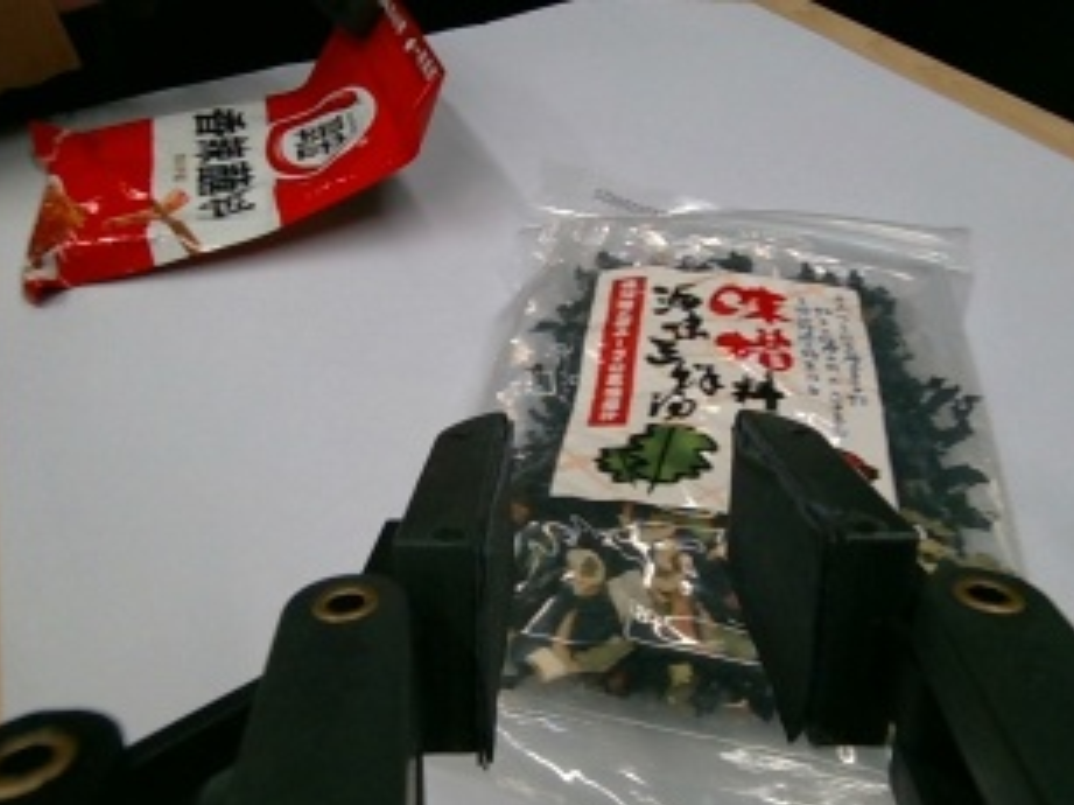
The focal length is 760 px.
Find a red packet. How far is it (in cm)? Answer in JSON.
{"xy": [176, 183], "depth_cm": 37.0}
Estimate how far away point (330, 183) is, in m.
0.35
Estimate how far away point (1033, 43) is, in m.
1.34
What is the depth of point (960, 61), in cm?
143.5
